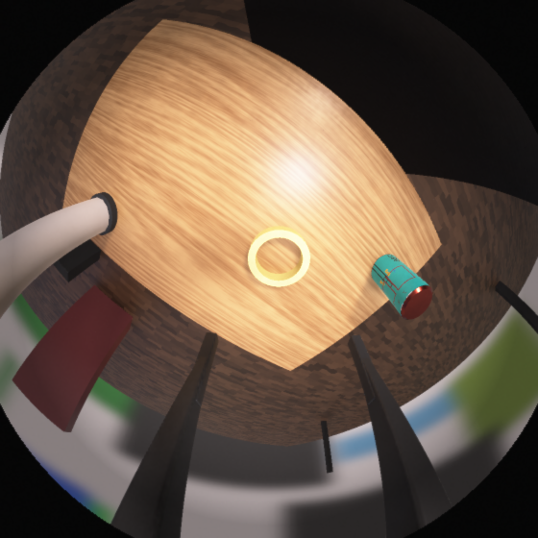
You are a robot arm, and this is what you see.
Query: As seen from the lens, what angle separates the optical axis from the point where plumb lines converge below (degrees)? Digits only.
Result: 28
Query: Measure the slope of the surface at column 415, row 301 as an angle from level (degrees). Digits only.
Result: 1
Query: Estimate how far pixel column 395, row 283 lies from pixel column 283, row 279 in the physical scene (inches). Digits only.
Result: 7
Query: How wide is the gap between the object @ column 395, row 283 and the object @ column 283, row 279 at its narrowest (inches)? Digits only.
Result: 5
